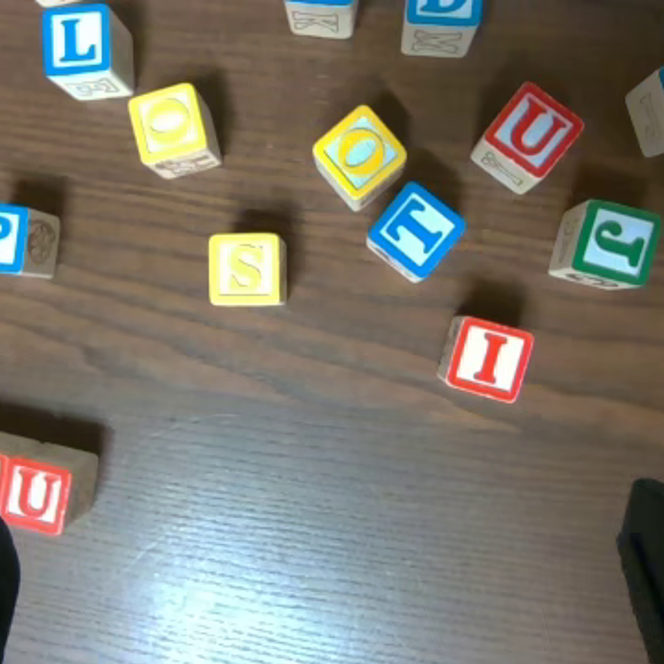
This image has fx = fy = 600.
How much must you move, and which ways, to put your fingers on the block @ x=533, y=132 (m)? 0.094 meters right, 0.044 meters up and 0.182 meters forward
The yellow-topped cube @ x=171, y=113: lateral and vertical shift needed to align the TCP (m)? 0.056 meters left and 0.049 meters up
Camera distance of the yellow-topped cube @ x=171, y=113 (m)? 0.256 meters
